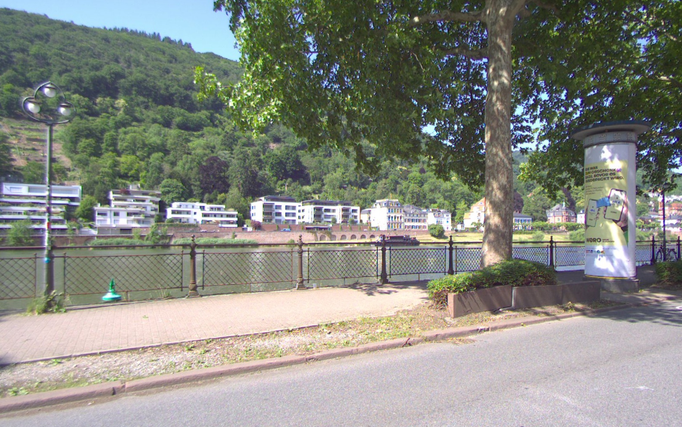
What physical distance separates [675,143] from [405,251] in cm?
2203

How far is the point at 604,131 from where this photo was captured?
34.8 feet

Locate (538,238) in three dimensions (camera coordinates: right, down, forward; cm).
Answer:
(724, 88, 1456)

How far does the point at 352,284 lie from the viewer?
34.3ft

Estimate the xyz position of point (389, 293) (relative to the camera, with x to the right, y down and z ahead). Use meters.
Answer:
(1.11, 1.74, 9.18)

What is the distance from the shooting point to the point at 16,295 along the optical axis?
25.0ft

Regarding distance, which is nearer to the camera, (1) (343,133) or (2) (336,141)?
(2) (336,141)

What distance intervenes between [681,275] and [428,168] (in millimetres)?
9447

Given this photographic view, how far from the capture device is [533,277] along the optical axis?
26.8ft

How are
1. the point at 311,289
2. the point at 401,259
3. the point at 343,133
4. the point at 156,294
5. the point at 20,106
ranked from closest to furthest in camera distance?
1. the point at 20,106
2. the point at 156,294
3. the point at 311,289
4. the point at 343,133
5. the point at 401,259

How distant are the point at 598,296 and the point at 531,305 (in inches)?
91.4

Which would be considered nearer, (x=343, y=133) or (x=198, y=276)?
(x=198, y=276)

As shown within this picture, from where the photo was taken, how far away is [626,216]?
1042 centimetres

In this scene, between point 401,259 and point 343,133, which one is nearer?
point 343,133

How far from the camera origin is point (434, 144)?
16788 mm

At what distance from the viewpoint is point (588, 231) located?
10.9 metres

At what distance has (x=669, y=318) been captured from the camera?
6903mm

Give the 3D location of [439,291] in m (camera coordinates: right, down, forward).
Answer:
(1.78, 1.35, 7.26)

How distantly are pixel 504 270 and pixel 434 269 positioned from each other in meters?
4.53

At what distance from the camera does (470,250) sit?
13.0 m

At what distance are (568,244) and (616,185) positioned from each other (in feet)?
17.8

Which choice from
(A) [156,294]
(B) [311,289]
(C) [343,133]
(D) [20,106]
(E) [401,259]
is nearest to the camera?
(D) [20,106]

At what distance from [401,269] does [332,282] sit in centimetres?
218
